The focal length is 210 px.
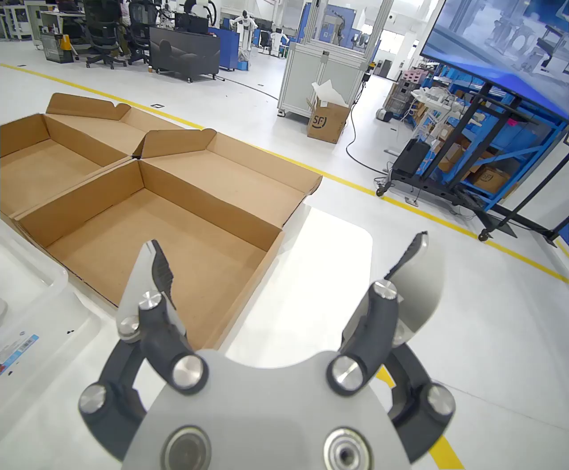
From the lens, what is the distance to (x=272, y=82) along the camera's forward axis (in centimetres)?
361.2

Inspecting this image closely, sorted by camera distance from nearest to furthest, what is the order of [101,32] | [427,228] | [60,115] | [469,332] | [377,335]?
[377,335], [60,115], [469,332], [427,228], [101,32]

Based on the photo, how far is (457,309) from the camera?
1020 millimetres

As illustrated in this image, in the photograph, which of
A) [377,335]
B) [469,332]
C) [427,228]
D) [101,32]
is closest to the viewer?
[377,335]

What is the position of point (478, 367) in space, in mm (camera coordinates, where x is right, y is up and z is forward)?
(879, -626, 820)

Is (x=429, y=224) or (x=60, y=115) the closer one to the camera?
(x=60, y=115)

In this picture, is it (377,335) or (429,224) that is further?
(429,224)

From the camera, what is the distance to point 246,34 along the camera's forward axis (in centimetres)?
403.3

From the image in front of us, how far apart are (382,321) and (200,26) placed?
3832mm

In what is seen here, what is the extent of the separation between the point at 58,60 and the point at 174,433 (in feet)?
15.178

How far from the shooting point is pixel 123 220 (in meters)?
0.377

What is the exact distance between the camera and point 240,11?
4187 millimetres

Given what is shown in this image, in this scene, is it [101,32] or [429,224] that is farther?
[101,32]

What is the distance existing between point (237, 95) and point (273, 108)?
564 millimetres

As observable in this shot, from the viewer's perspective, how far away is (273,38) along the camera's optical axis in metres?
4.843

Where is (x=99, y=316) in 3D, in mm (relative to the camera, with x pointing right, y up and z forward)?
(-232, -122, 265)

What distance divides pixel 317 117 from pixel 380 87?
13.049ft

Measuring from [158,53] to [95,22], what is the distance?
906 mm

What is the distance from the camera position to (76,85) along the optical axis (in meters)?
2.117

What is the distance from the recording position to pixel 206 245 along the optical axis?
0.376 m

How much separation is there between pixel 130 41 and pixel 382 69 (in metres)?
4.754

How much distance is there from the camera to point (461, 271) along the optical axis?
1.227 m

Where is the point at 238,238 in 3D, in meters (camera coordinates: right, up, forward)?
(-0.075, -0.028, 0.400)
